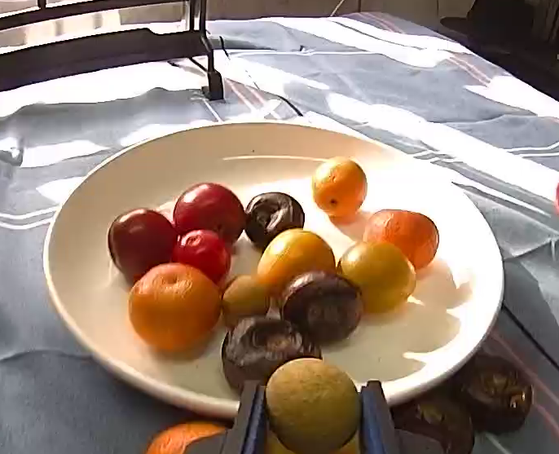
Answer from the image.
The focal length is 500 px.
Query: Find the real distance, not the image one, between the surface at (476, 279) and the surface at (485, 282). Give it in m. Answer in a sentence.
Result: The surface at (485, 282) lies at a distance from the surface at (476, 279) of about 0.009m.
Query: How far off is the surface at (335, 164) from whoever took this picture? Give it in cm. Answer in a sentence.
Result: The estimated depth of the surface at (335, 164) from the camera is 32.1cm.
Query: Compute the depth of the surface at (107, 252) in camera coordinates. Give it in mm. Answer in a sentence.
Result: In camera coordinates, the surface at (107, 252) has a depth of 283mm.
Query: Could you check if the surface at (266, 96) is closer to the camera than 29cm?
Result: Nope.
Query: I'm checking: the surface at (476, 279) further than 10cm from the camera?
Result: Yep.
